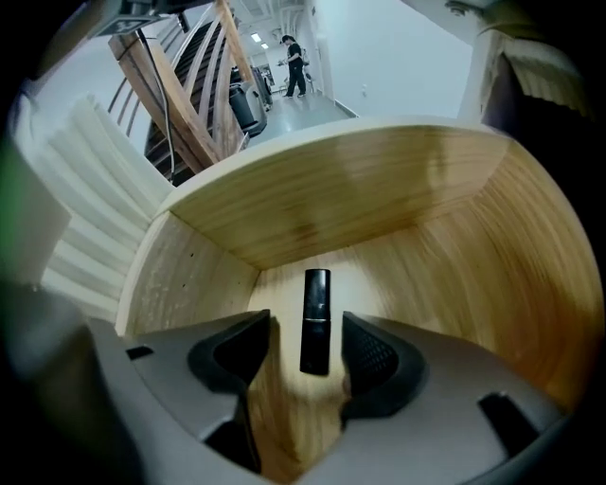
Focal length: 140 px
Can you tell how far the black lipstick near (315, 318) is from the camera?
Roughly 9.9 centimetres.
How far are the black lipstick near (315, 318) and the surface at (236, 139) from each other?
Roughly 181.4 centimetres.
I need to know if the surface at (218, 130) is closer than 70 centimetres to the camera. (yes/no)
No.
